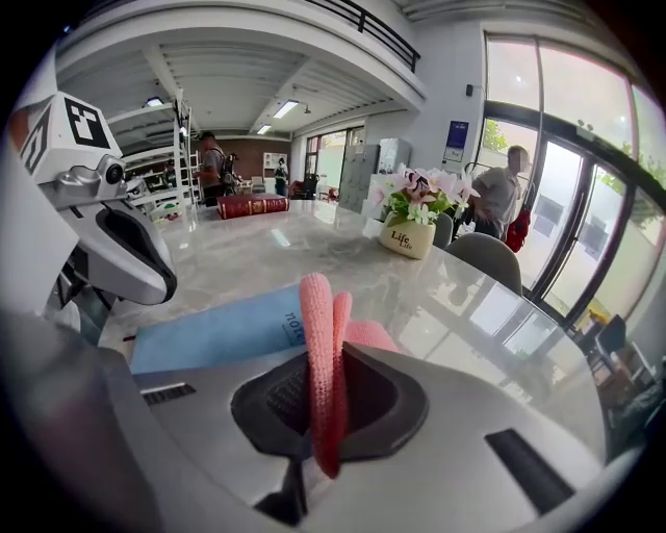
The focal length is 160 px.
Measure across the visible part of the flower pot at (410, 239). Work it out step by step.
Real size ~ 10.9 cm
Edge pixels: (383, 229), (431, 244)
Size in the image = sqrt((431 - 383)**2 + (244 - 229)**2) = 50 px
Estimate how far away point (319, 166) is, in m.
4.62
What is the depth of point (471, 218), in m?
1.75
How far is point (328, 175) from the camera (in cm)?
440.2
